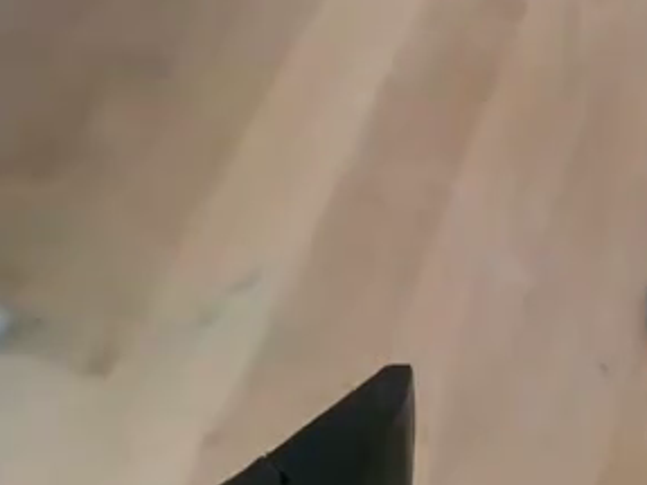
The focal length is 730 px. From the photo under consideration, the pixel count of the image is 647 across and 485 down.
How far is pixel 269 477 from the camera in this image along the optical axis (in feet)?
0.23

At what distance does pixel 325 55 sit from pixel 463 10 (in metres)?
0.07

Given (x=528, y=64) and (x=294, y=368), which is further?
(x=528, y=64)

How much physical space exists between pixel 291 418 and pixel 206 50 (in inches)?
6.95

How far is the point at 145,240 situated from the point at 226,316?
0.05 meters

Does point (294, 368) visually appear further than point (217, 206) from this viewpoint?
No

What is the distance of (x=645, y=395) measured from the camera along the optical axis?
0.27 m

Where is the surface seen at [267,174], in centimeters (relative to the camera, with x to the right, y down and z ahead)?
(-2.2, -2.9, 32.3)

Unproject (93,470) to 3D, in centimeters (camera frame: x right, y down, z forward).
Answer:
(-7.8, 8.0, 27.3)

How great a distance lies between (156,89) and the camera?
346 mm

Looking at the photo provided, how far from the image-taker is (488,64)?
13.53 inches

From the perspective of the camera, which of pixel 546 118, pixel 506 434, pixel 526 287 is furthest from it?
pixel 546 118

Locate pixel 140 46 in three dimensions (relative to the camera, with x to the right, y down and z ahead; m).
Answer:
(-0.080, -0.089, 0.357)

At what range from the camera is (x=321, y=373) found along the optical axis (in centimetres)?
28.2

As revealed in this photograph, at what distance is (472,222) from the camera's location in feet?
1.01

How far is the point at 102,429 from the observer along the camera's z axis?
0.28 m

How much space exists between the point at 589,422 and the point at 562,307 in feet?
0.16

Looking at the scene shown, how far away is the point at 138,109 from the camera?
0.34 metres

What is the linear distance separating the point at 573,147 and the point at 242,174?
0.15 m

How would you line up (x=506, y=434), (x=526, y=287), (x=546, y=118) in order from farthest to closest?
(x=546, y=118) > (x=526, y=287) > (x=506, y=434)

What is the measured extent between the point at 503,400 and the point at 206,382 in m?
0.11

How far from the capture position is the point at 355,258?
30.3 centimetres

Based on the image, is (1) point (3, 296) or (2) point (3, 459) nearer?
(2) point (3, 459)
